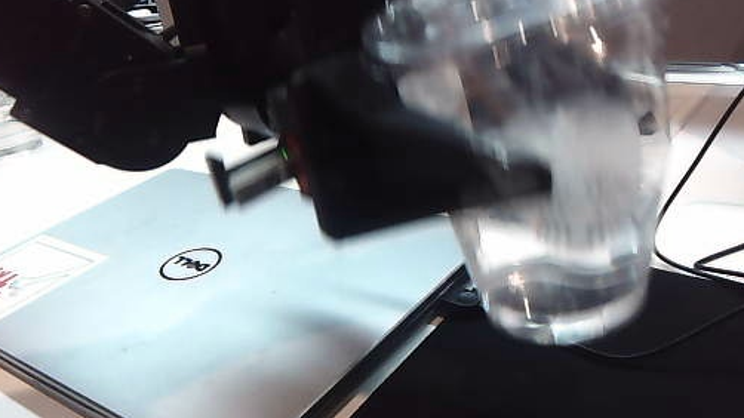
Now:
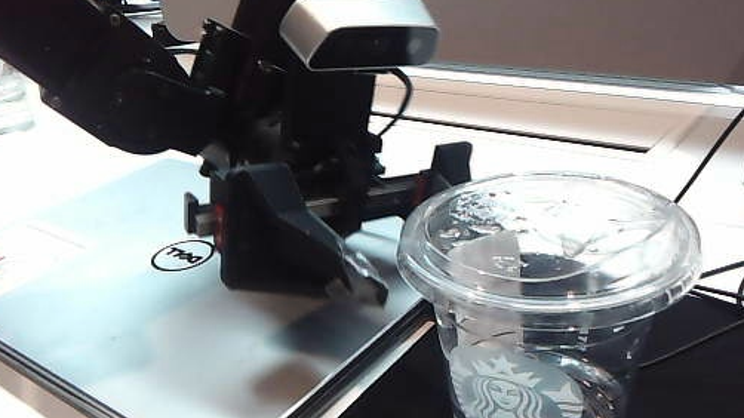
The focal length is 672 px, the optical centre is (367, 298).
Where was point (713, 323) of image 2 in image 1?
[725, 305]
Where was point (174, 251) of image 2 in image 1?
[182, 260]
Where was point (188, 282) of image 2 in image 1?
[197, 291]
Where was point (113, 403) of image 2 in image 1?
[126, 413]
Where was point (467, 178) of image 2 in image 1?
hidden
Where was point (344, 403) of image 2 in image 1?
[355, 403]
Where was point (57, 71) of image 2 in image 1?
moved
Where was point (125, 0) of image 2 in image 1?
[126, 15]
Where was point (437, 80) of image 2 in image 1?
hidden
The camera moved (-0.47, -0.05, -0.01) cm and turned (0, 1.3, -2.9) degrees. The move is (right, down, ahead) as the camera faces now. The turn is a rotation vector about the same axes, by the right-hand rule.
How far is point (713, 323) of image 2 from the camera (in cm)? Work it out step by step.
In image 1: (725, 305)
Lens distortion: small
Without the rotation = (725, 305) rotated by (0, -1.3, 2.9) degrees = (705, 322)
Parallax in x = 705 - 713 = -8 px, too small to triangulate
Estimated depth ≈ 34.0 cm
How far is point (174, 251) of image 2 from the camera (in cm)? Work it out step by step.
In image 1: (182, 260)
Lens distortion: small
Without the rotation = (182, 260) rotated by (0, -1.3, 2.9) degrees = (168, 250)
Parallax in x = 168 - 174 = -6 px, too small to triangulate
Estimated depth ≈ 43.6 cm
